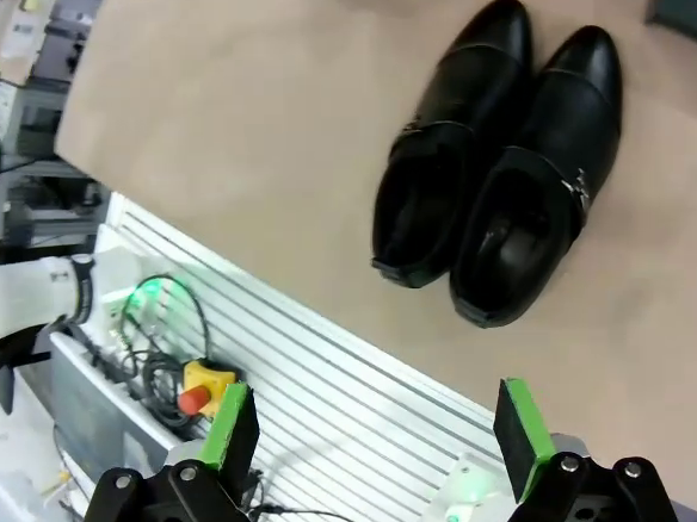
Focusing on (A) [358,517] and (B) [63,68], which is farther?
(B) [63,68]

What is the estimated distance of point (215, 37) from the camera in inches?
20.00

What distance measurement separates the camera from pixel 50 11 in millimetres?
1146

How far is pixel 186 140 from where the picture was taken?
0.530 metres

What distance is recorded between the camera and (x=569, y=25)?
322mm

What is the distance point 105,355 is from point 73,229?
1.229 m

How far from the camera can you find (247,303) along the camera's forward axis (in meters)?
0.667

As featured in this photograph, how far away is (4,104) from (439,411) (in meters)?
1.851

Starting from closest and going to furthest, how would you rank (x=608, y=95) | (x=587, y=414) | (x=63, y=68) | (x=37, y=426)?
1. (x=608, y=95)
2. (x=587, y=414)
3. (x=63, y=68)
4. (x=37, y=426)

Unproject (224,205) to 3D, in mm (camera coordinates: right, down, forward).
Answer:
(-148, -67, 501)

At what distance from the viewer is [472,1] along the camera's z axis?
0.362 meters

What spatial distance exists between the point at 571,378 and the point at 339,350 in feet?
1.101

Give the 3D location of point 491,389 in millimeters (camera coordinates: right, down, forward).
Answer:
(131, 117, 371)

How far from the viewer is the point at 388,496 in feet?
1.874

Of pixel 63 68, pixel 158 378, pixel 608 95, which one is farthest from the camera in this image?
pixel 63 68

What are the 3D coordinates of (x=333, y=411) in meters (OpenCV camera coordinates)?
(-0.023, 0.220, 0.606)

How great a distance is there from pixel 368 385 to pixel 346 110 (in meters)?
0.361

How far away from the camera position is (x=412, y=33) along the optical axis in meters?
0.392

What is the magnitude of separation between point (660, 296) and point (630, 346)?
51 millimetres

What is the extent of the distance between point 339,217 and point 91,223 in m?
1.795

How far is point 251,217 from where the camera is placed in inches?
19.05

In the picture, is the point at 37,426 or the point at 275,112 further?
the point at 37,426

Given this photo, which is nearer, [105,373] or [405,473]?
[405,473]
